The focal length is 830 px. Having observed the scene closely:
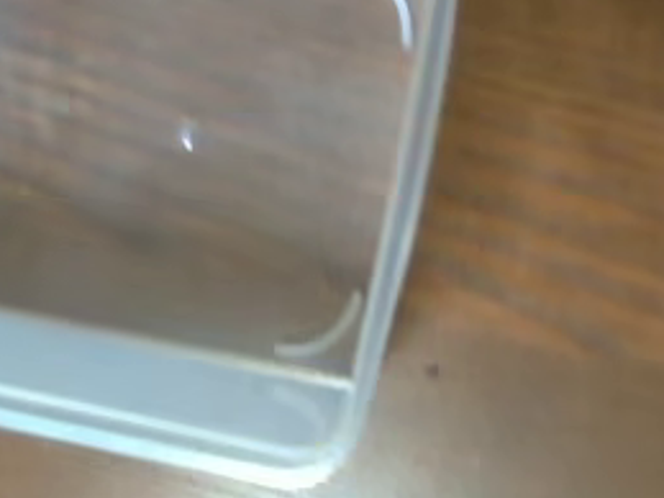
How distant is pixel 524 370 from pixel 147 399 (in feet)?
0.433

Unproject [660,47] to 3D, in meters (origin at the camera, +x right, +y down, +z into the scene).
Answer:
(0.115, -0.070, 0.289)

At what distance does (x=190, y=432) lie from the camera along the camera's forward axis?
0.224 meters

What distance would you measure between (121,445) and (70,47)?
0.177m

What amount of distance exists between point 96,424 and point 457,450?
0.135 meters

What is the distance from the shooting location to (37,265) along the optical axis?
13.15 inches

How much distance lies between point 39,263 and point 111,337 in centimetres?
4.1

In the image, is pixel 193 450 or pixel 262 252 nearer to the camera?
pixel 193 450

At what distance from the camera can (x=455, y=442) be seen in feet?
0.983

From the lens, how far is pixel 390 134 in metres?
0.307

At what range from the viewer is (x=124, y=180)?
32.8cm

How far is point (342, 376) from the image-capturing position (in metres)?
0.308

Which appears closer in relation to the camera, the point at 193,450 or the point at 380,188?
the point at 193,450

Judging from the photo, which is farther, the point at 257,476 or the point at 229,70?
the point at 229,70

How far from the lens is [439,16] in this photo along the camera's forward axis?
0.303 meters

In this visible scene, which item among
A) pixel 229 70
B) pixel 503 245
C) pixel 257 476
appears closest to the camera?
pixel 257 476

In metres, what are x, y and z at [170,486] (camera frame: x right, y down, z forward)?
(-0.062, 0.092, 0.321)

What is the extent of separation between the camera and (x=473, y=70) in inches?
11.89

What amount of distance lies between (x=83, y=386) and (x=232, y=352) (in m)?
0.076

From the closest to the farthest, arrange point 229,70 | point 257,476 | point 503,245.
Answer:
1. point 257,476
2. point 503,245
3. point 229,70

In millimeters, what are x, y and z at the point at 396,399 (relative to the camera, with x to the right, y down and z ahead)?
(24, 56, 304)

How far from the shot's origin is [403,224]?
304 mm

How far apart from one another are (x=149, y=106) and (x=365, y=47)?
85mm
